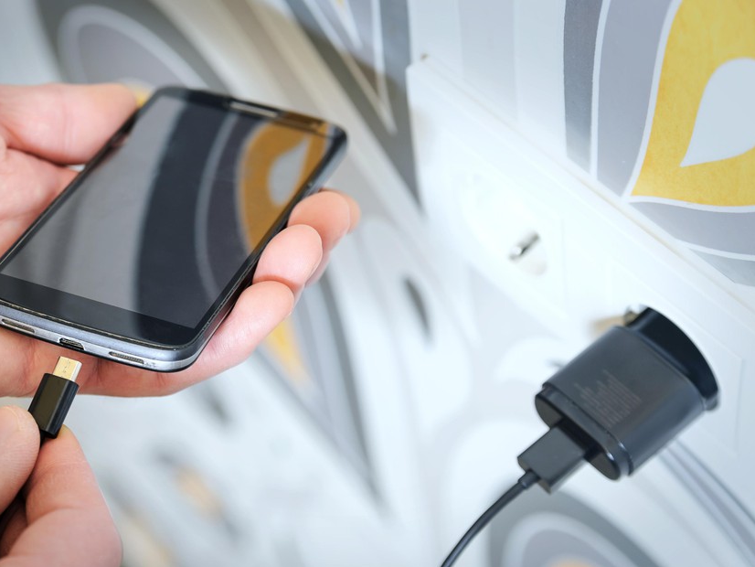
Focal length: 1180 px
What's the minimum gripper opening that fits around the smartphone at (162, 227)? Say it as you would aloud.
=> Seven centimetres
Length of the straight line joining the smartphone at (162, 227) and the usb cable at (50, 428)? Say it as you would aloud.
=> Nine centimetres
